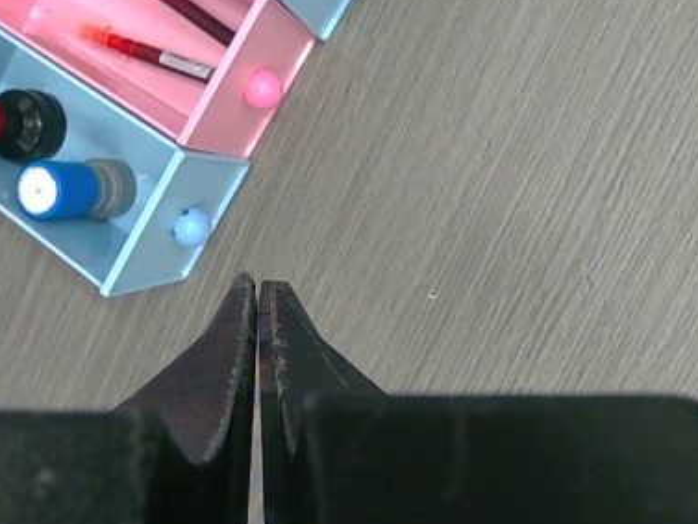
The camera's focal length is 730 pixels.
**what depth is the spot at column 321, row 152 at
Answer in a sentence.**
The spot at column 321, row 152 sits about 0.368m away.

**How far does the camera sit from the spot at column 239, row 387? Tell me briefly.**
0.090m, roughly.

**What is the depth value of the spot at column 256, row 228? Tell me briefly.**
Approximately 0.376m.

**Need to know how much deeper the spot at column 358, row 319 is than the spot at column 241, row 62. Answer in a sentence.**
My estimate is 0.059m.

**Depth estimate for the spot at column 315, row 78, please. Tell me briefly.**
0.367m.

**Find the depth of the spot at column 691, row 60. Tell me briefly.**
0.329m, roughly.

